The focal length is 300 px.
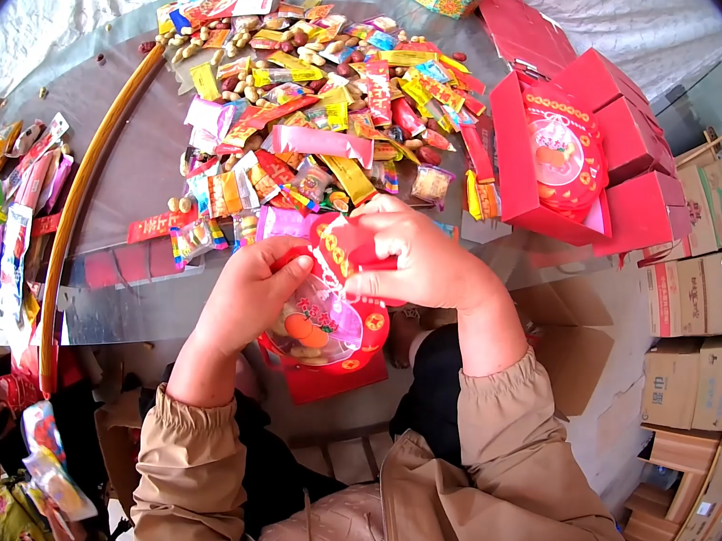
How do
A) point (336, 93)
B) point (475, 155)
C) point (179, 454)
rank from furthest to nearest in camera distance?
1. point (475, 155)
2. point (336, 93)
3. point (179, 454)

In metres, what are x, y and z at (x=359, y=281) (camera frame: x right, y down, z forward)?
(-0.001, 0.010, 0.252)

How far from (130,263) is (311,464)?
2.435ft

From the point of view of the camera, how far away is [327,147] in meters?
0.306

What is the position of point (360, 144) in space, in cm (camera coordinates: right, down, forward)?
(0.0, -14.6, 32.1)

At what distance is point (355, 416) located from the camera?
0.788m

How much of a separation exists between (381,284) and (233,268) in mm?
129

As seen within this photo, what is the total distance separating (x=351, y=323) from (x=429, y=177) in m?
0.210

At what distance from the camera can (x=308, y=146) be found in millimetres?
302

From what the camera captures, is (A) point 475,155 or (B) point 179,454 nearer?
(B) point 179,454

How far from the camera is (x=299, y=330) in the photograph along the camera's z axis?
293mm

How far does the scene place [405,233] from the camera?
23.8 cm

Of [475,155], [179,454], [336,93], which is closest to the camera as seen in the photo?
[179,454]

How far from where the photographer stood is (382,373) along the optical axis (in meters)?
0.530

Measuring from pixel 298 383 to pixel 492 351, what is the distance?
355 mm

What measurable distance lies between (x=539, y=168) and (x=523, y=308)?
0.673m

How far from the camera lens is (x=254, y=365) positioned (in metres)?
0.743

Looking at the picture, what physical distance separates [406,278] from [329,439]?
0.739 m

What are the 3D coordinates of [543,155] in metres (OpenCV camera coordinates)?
(0.290, -0.186, 0.376)

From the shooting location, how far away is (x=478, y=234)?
0.905 meters

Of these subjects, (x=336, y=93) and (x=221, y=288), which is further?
(x=336, y=93)

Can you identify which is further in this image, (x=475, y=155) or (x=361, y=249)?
(x=475, y=155)

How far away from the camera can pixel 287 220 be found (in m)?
0.318
